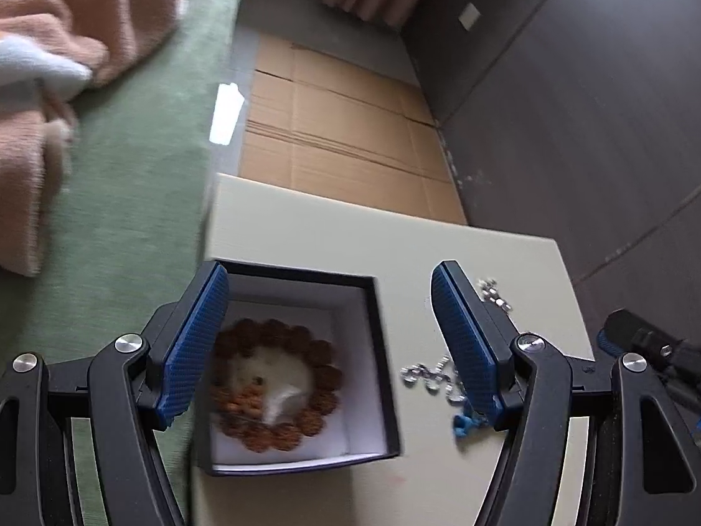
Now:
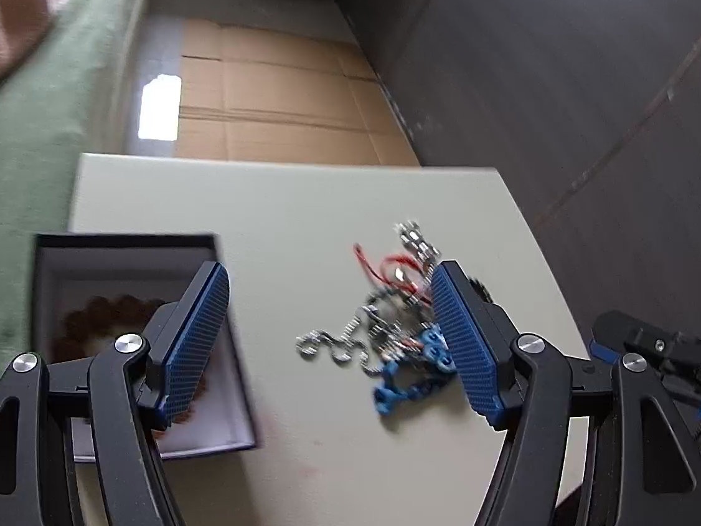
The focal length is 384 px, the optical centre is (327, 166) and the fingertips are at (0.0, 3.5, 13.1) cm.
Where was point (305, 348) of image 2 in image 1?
[408, 377]
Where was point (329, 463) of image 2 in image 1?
[414, 476]
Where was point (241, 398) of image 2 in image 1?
[376, 415]
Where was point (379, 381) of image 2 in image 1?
[460, 409]
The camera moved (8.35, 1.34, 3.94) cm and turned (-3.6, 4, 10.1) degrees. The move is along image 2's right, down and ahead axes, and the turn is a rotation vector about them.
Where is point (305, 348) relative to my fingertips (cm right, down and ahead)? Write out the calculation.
Same point in image 1: (408, 377)
Lens distortion: too large to triangulate
Depth ≈ 23.2 cm
Right of the camera ≈ -1.4 cm
Down from the camera ≈ 11.9 cm
From the fingertips = (right, down, depth) - fingertips = (-1.4, 11.9, 23.2) - (0.0, 3.5, 13.1) = (-1.4, 8.4, 10.1) cm
Between the fingers? no
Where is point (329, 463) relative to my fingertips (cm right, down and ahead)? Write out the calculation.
Same point in image 1: (414, 476)
Lens distortion: too large to triangulate
Depth ≈ 18.3 cm
Right of the camera ≈ 0.2 cm
Down from the camera ≈ 18.1 cm
From the fingertips = (right, down, depth) - fingertips = (0.2, 18.1, 18.3) - (0.0, 3.5, 13.1) = (0.2, 14.6, 5.2) cm
Between the fingers? no
